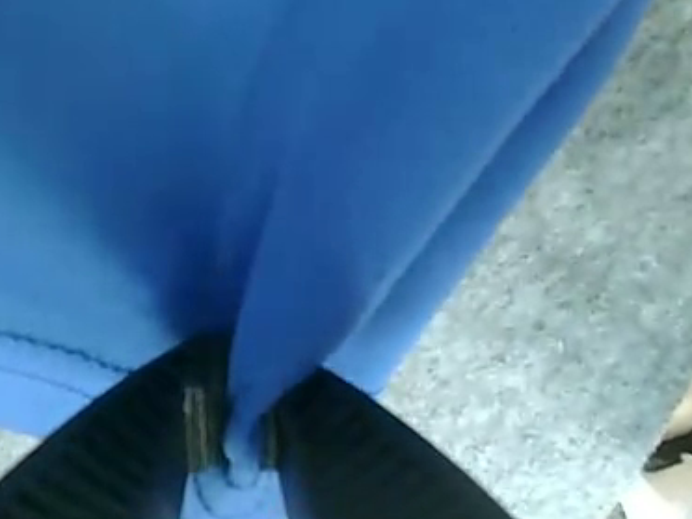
Depth estimate for the spot at pixel (136, 220), please. 12.3 cm
please estimate depth for the spot at pixel (268, 328) 13.2 cm
what is distance between the spot at pixel (665, 127) and the spot at pixel (136, 220) 9.9 cm
If you measured from the camera, how much farther would the spot at pixel (646, 464) be than the spot at pixel (439, 467)? 13.6 cm
Camera distance of the spot at pixel (67, 207)? 11.7 cm
Compare the depth of the spot at pixel (172, 298) and the spot at pixel (665, 127). Which is farther? the spot at pixel (665, 127)
